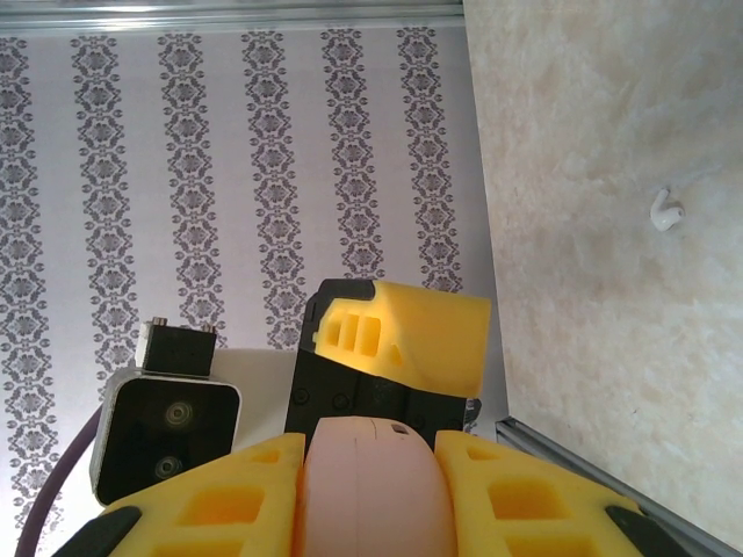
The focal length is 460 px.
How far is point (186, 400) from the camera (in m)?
0.152
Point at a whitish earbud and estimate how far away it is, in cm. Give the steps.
Pixel: (665, 210)
Endpoints: (655, 199), (673, 224)
Size in the image = √((673 − 655)² + (224 − 199)²) = 31 px
Real size ≈ 2.5 cm
Depth = focal length × real size ÷ size in the image = 460 × 2.5 ÷ 31 = 37.1 cm
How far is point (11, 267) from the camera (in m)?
0.716
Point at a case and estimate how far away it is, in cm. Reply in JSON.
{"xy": [372, 493], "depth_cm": 7.1}
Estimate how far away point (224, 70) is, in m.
0.766
